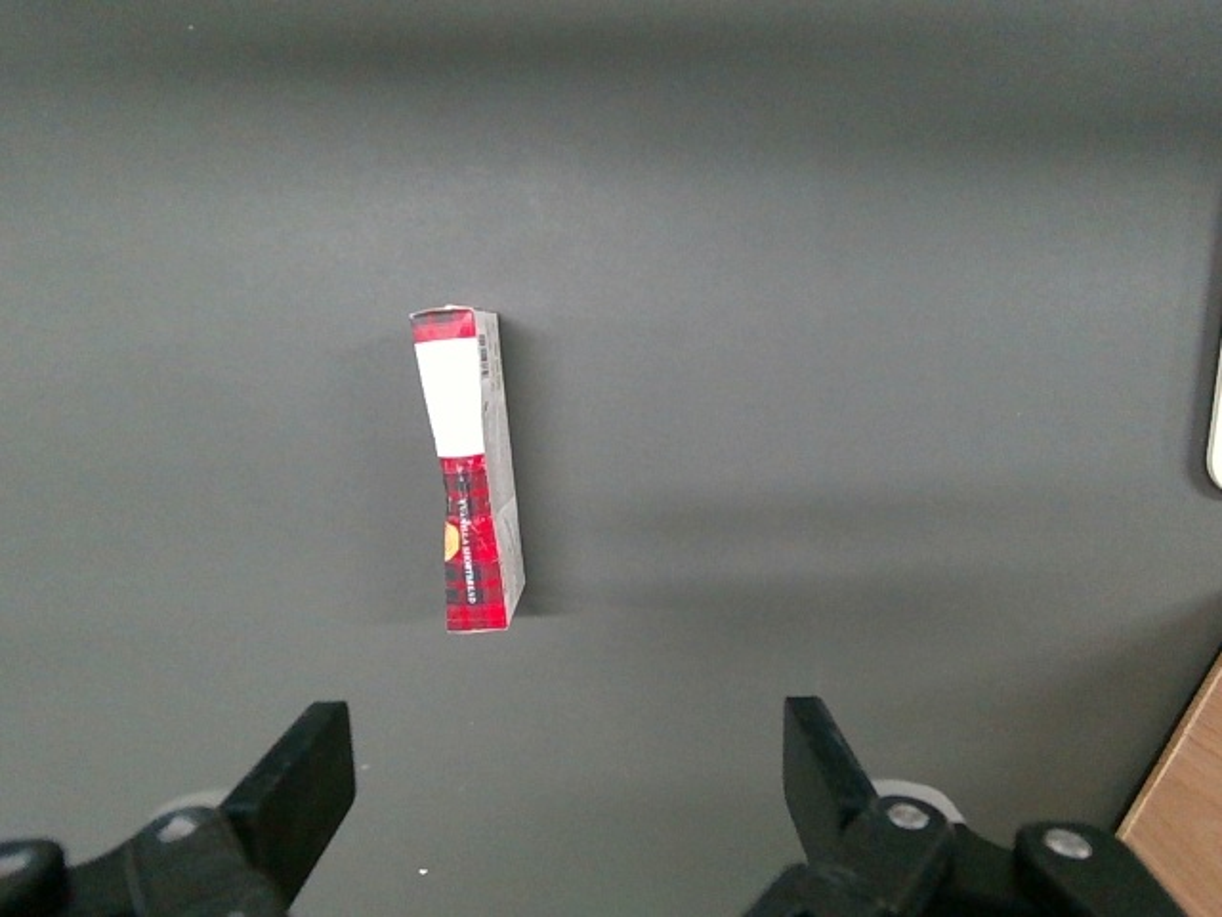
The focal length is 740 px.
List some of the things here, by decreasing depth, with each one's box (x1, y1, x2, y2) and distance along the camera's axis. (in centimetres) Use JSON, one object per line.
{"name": "white plastic object", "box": [873, 779, 966, 823], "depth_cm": 58.6}
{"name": "red and white box", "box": [411, 306, 525, 632], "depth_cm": 42.7}

